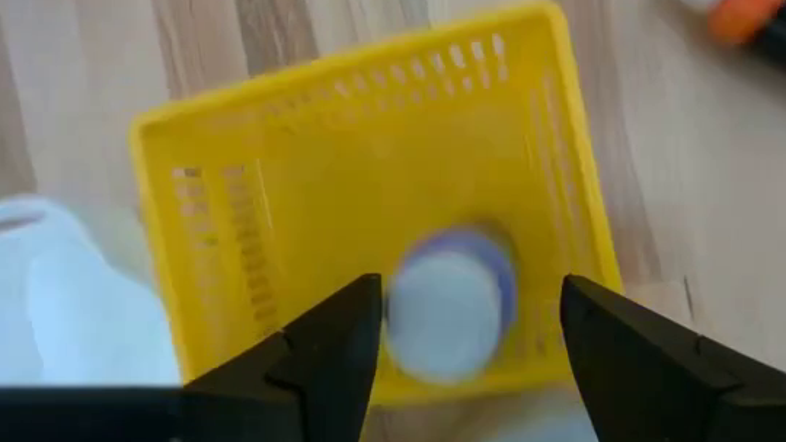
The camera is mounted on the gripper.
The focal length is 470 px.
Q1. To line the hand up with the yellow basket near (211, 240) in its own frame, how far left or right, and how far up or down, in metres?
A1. You'd move 0.097 m to the left and 0.021 m down.

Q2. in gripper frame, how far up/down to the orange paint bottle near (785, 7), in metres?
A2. Shift 0.065 m up.

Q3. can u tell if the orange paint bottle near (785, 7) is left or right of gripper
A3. Confirmed: right.

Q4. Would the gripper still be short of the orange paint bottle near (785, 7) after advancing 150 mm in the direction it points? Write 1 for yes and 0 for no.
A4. 0

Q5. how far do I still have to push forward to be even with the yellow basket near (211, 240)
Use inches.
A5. Roughly 3.0 in.

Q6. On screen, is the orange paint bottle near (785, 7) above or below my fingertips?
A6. In the shot, the orange paint bottle near (785, 7) is above the fingertips.

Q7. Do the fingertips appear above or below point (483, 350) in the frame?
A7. In the frame, the fingertips are above point (483, 350).

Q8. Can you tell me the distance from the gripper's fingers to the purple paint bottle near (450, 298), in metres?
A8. I'd put it at 0.009 m.

